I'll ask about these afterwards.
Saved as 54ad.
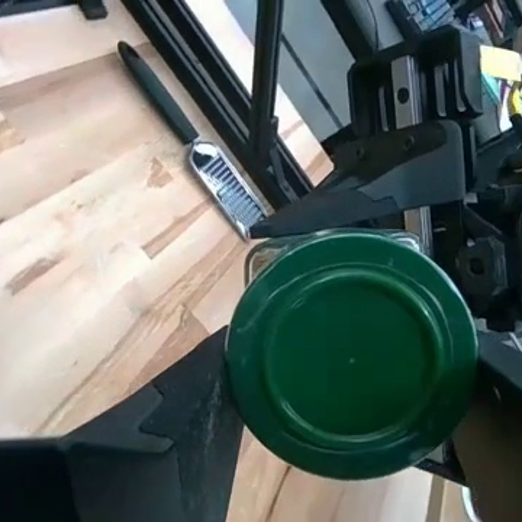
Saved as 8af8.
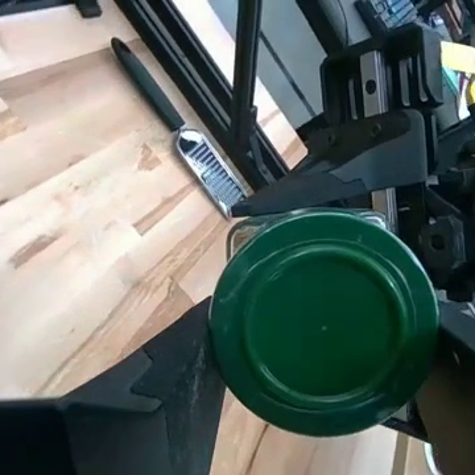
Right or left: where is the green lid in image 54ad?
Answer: right
